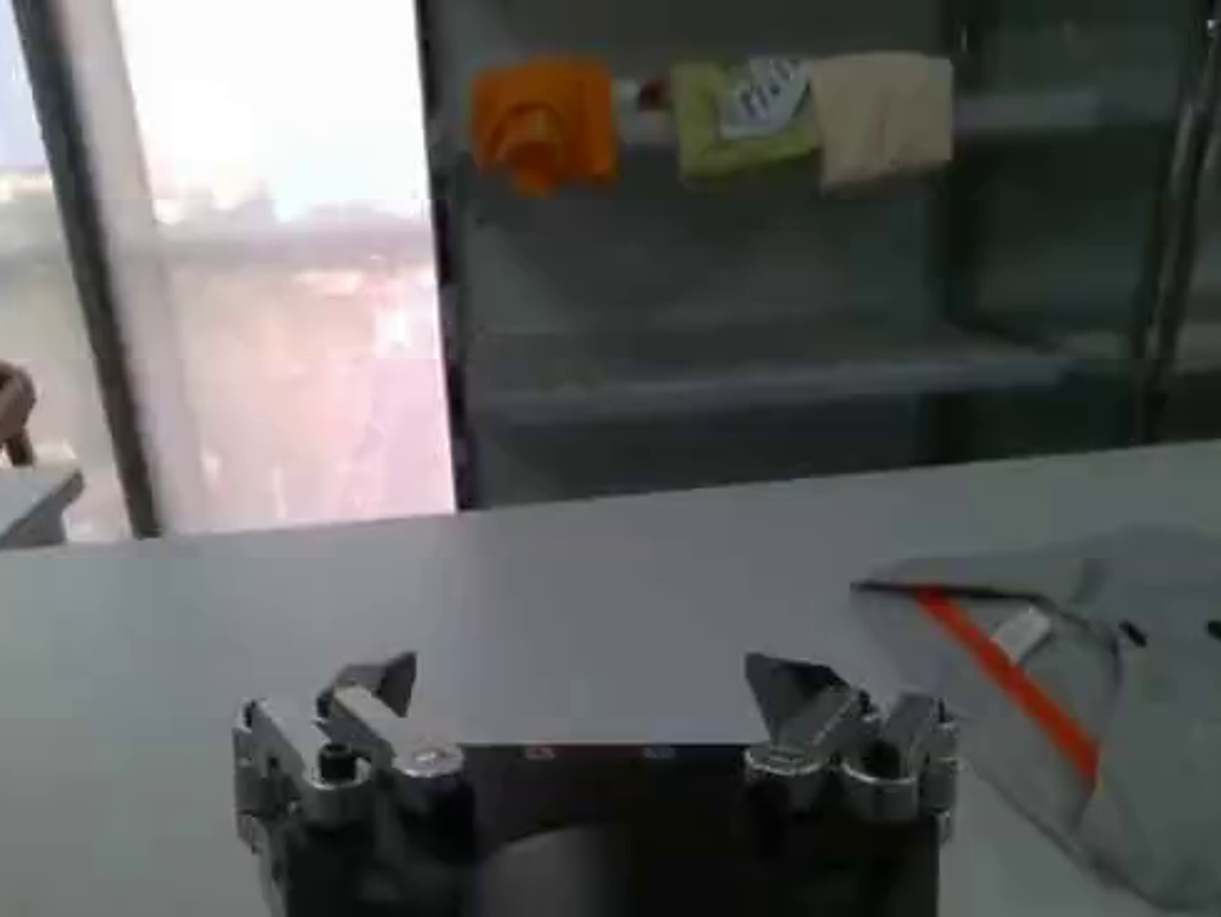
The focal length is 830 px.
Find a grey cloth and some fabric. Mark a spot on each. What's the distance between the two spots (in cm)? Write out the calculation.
Grey cloth: at (1182, 661), depth: about 36.3 cm
Fabric: at (883, 93), depth: about 108.1 cm
Difference across the image: about 60.8 cm
Depth difference = 108.1 - 36.3 = 71.8 cm
Total distance = sqrt(difference across the image^2 + depth difference^2) = sqrt(60.8^2 + 71.8^2) = 94.1 cm
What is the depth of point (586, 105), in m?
1.037
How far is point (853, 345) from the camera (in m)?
1.340
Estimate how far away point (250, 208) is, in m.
1.604
